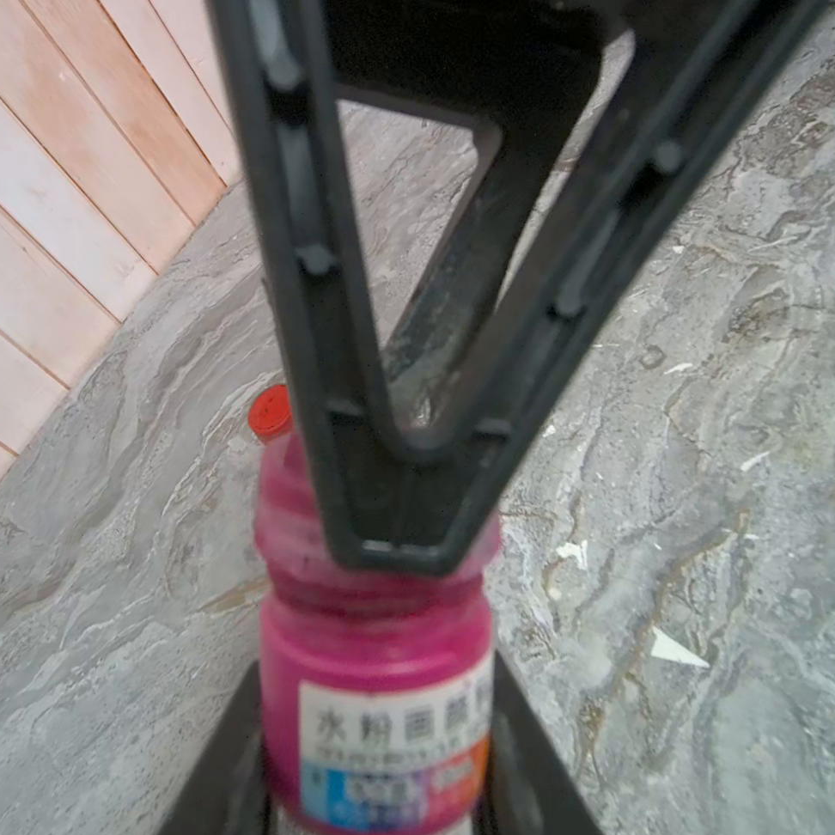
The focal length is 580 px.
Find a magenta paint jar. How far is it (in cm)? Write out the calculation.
Position in the image: (333, 717)
Edge pixels: (261, 636), (491, 647)
Size in pixels = sqrt((491 - 261)**2 + (647 - 636)**2) = 230 px
Physical size ~ 2.9 cm
Distance from the camera = focal length * physical size / size in pixels = 580 * 2.9 / 230 = 7.3 cm
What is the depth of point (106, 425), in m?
0.441
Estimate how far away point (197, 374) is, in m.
0.435
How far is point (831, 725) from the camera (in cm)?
18.5
